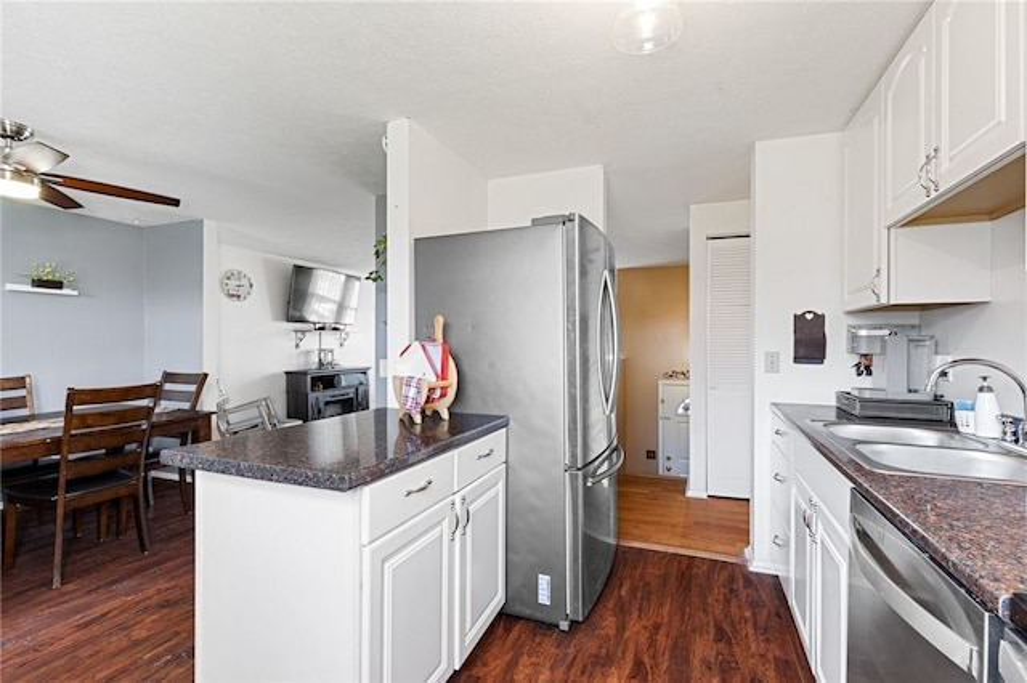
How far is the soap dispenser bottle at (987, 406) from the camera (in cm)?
154.6
